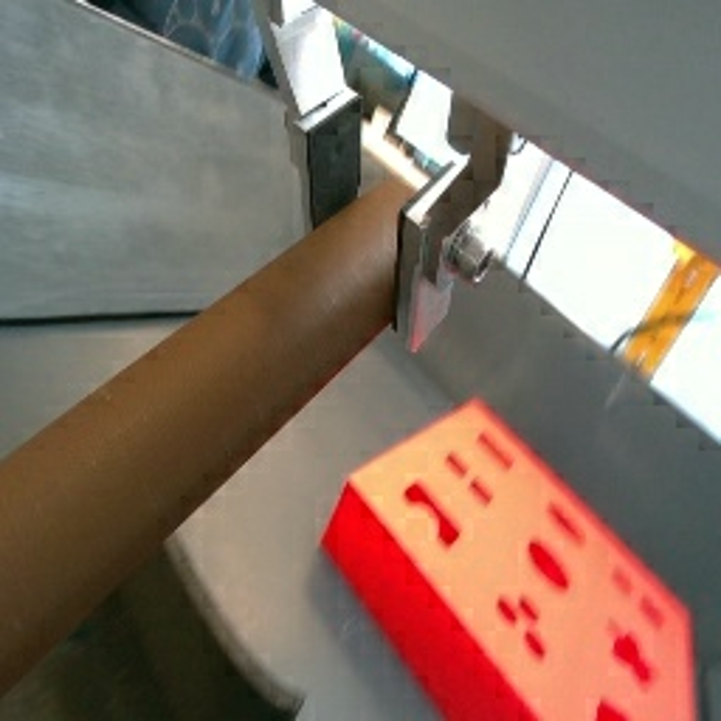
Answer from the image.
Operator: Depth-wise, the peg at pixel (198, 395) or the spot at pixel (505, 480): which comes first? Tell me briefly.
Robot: Should be the peg at pixel (198, 395).
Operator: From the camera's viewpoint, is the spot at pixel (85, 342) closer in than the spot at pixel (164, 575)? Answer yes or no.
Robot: No.
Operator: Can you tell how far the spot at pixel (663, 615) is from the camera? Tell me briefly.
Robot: 14 inches.
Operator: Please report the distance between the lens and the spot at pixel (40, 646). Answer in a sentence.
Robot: It's about 4 inches away.
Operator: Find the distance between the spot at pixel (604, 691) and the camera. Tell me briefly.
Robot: Maybe 10 inches.
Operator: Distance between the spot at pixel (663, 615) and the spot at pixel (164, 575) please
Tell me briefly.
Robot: About 15 inches.
